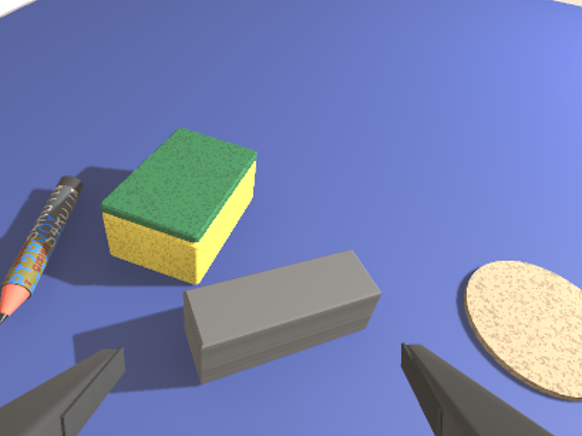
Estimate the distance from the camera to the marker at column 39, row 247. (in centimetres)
About 23.3cm.
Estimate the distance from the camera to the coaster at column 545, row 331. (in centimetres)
About 25.1cm.
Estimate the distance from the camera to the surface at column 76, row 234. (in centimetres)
About 26.0cm.
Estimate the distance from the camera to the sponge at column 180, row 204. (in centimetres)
About 23.2cm.
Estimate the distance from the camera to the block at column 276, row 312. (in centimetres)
About 19.8cm.
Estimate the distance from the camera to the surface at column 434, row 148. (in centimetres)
About 39.2cm.
